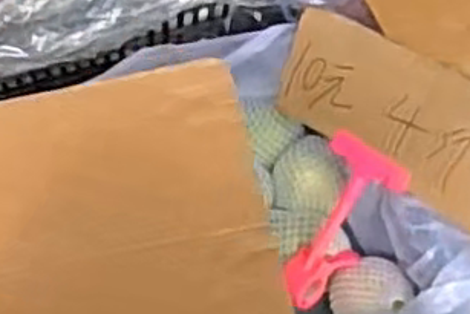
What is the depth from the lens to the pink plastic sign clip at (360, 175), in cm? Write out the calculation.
Edges: (393, 160), (291, 300)
True size across the view ≈ 16.7 cm
Size in the image = √((393 - 291)² + (300 - 160)²) = 173 px
Focal length ≈ 970 px
Distance from the camera = focal length · true size / size in the image = 970 · 16.7 / 173 = 93.6 cm
